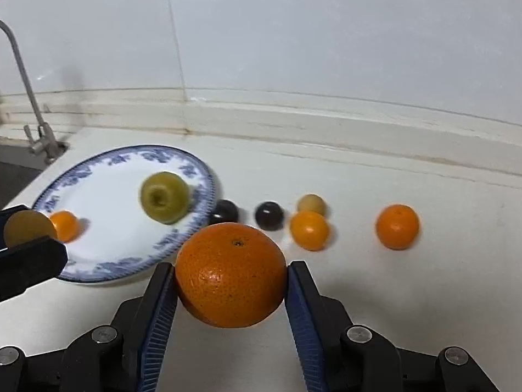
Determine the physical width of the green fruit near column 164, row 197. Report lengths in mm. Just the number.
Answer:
48
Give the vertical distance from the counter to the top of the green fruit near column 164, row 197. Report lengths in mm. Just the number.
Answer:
48
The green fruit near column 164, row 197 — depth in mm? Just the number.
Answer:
312
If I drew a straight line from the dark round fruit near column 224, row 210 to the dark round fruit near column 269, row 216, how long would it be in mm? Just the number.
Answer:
42
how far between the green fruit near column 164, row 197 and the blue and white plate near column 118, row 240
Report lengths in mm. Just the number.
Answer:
66
